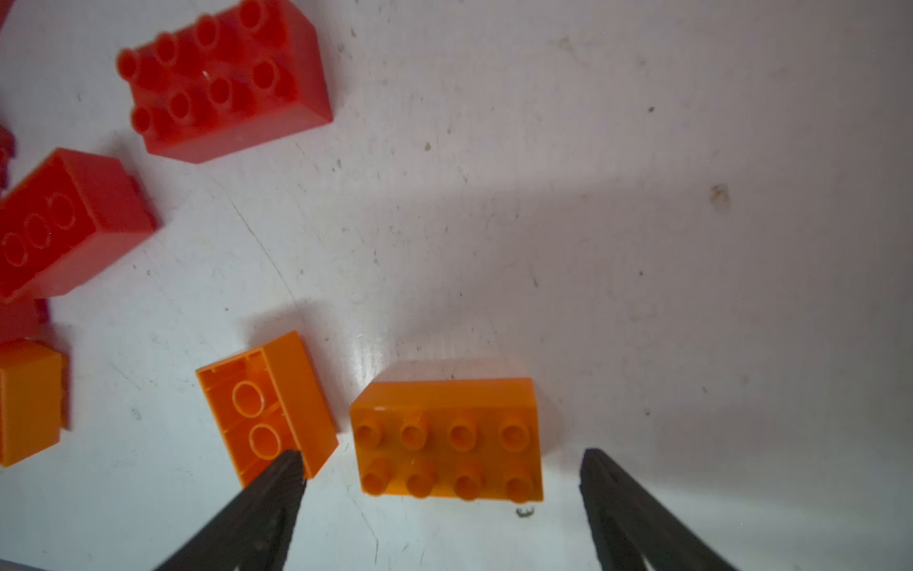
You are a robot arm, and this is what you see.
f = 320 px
Q1. If a scanner moves across this frame left to right, which of the orange brick at pixel (445, 437) or the studs-up red lego at pixel (226, 82) gets scanned earlier?
A1. The studs-up red lego

Q2. In 'from the camera, the studs-up red lego at pixel (226, 82) is on the ___ of the orange brick at pixel (445, 437)', which option is incorrect, left or right?
A2. Right

Q3. Trimming the picture strip by strip from its bottom, does the studs-up red lego at pixel (226, 82) survive longer than the orange brick at pixel (445, 437)?
A3. Yes

Q4. Ranked by vertical place in the image, with rank 1 nearest the top edge, which of the orange brick at pixel (445, 437) or the studs-up red lego at pixel (226, 82) has the higher-numbered rank?
A4. The orange brick

